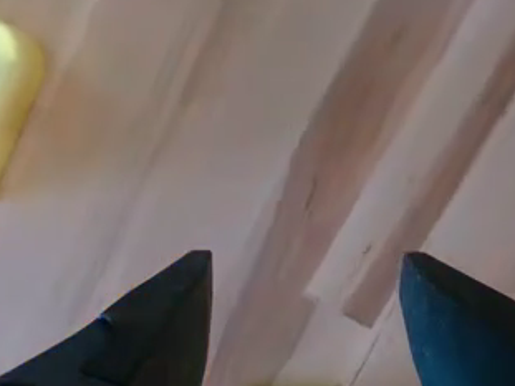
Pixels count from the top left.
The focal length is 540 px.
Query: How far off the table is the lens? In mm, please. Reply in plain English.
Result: The lens's height over the table is 295 millimetres.
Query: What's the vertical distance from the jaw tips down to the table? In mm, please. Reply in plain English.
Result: The fingertips are 189 millimetres off the table.
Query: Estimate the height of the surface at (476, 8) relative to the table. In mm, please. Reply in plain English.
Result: Measured up from the table, the surface at (476, 8) is at 0 millimetres.
